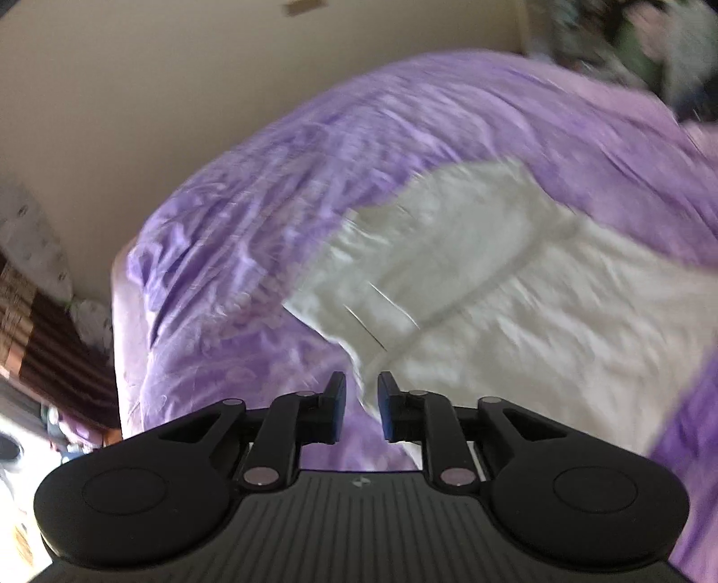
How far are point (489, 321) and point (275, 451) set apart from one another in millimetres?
418

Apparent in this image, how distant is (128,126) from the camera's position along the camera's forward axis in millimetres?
1242

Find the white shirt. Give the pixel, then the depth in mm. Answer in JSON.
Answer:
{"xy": [471, 287], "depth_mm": 475}

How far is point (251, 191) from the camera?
0.785 meters

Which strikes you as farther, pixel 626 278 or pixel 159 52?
pixel 159 52

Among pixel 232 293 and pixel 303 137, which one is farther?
pixel 303 137

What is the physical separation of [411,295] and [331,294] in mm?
128

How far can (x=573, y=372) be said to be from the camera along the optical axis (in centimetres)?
35.0

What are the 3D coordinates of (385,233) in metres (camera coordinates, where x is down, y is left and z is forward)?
(-0.116, -0.047, 0.583)

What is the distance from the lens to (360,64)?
1680mm

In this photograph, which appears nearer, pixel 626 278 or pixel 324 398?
pixel 324 398

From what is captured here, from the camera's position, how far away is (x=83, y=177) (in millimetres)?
1222

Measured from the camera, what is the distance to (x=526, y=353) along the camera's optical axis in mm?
387

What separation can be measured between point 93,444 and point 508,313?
1793 millimetres

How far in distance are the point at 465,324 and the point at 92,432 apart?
167.7 centimetres

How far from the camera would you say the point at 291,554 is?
0.041 metres

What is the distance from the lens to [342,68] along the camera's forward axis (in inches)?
65.05

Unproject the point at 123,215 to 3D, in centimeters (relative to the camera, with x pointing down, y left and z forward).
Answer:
(-46.8, 130.9, 148.0)
